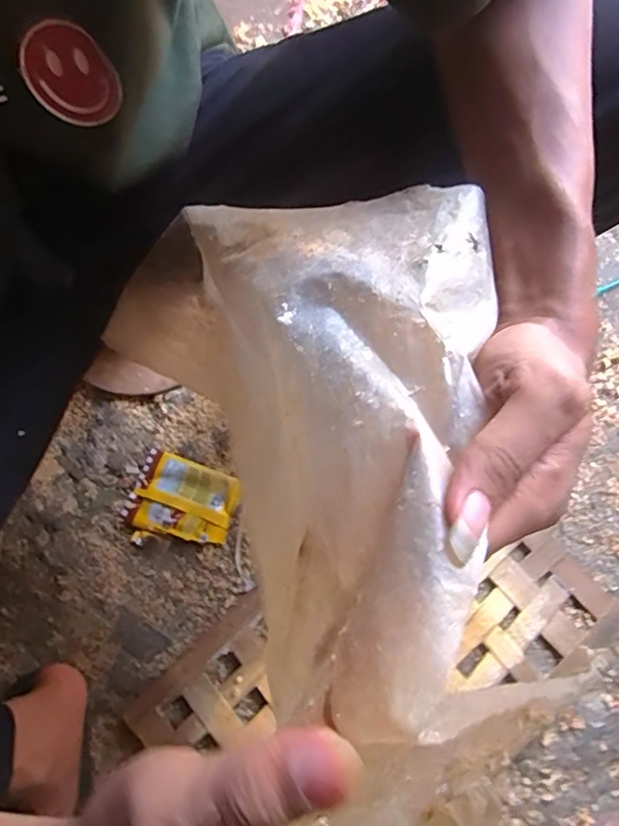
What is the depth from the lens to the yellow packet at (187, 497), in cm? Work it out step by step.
Opposite edges: (126, 503), (239, 503)
Actual size across the view ≈ 15.2 cm
Size in the image = 239 − 126 = 113 px
Focal length ≈ 530 px
Depth = focal length × actual size / size in the image = 530 × 15.2 / 113 = 71.3 cm
